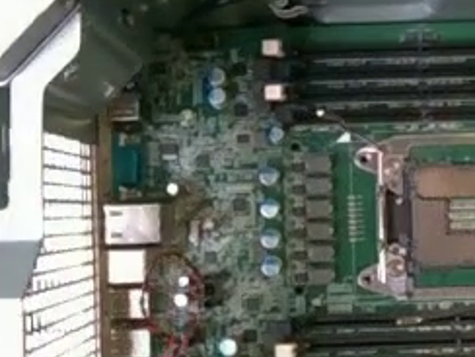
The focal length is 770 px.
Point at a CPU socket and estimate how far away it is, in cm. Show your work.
Pixel: (474, 205)
Edge pixels: (465, 134), (470, 298)
Size in the image = √((470 − 465)² + (298 − 134)²) = 164 px
Real size ≈ 7.6 cm
Distance = focal length × real size ÷ size in the image = 770 × 7.6 ÷ 164 = 35.7 cm
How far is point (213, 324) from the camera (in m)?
0.358
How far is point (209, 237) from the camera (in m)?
0.360
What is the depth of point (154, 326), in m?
0.352
